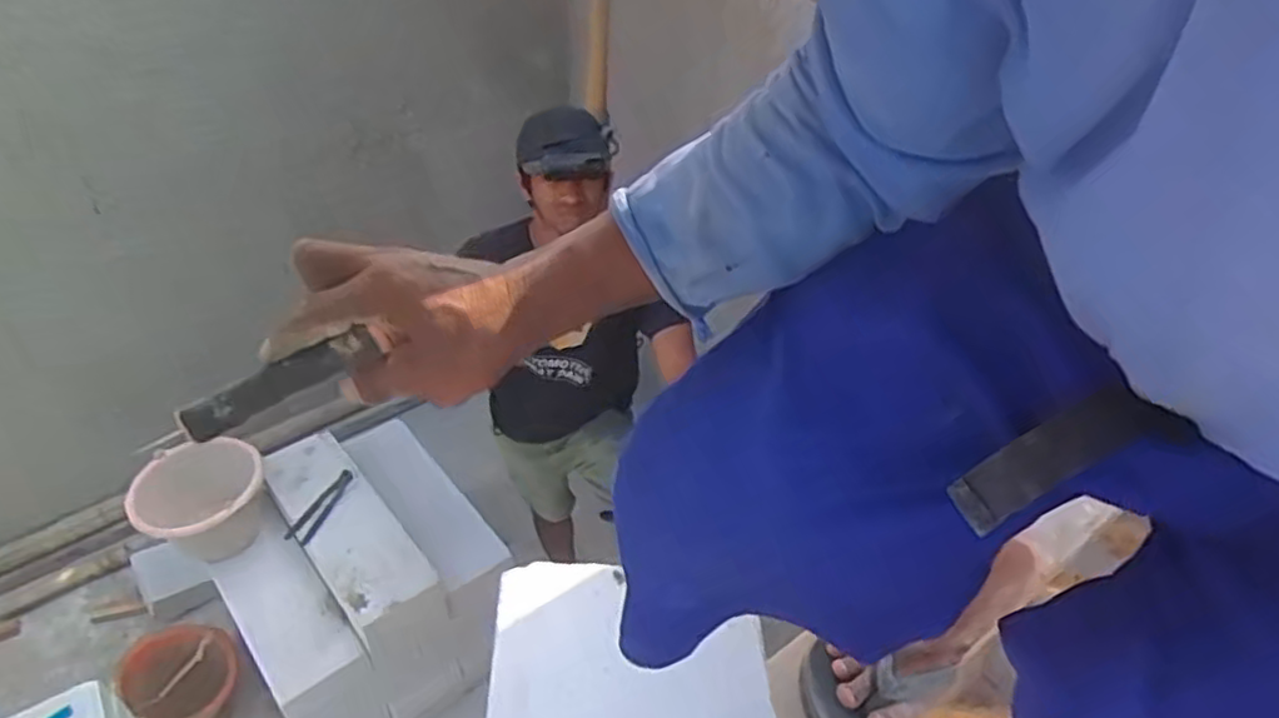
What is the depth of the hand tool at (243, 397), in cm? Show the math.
Edge pixels: (136, 452), (370, 336)
Real span parallel to the image plane ~ 12.8 cm
Apparent span = sqrt((370 - 136)**2 + (452 - 336)**2) = 261 px
Focal length ~ 810 px
Distance = focal length * real span / apparent span = 810 * 12.8 / 261 = 39.7 cm
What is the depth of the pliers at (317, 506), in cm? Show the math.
Edge pixels: (351, 471), (287, 540)
Real span parallel to the image plane ~ 20.2 cm
Apparent span = sqrt((351 - 287)**2 + (540 - 471)**2) = 94 px
Distance = focal length * real span / apparent span = 810 * 20.2 / 94 = 174.1 cm
